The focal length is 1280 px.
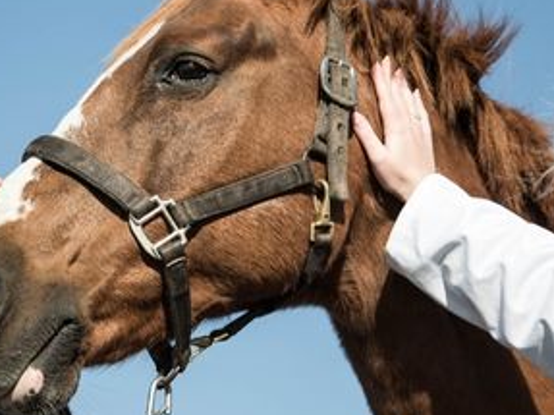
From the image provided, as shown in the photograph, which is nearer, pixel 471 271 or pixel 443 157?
pixel 471 271

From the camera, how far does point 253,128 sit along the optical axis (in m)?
3.33

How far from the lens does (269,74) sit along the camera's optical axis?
3400mm

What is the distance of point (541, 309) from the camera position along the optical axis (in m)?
2.83

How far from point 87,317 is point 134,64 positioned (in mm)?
696

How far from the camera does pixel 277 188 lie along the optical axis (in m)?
3.29

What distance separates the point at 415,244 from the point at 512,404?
1.77 feet

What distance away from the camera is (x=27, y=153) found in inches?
130

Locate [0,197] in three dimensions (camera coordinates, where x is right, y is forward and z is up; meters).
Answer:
(-0.70, 3.20, 0.02)

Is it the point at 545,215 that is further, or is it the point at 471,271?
the point at 545,215

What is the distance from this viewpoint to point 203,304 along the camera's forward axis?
3.32 meters

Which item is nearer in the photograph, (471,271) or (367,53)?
(471,271)

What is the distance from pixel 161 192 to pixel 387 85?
681 millimetres

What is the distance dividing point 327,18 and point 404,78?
10.7 inches

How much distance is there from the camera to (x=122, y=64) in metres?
3.39

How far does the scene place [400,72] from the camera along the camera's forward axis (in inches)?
137

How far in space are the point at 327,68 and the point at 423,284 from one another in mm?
672

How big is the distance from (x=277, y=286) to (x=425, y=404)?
48 centimetres

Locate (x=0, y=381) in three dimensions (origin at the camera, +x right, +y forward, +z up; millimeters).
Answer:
(-666, 3060, -419)

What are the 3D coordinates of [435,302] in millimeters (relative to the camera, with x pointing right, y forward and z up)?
(409, 3336, -245)

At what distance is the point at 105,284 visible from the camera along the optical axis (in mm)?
3183
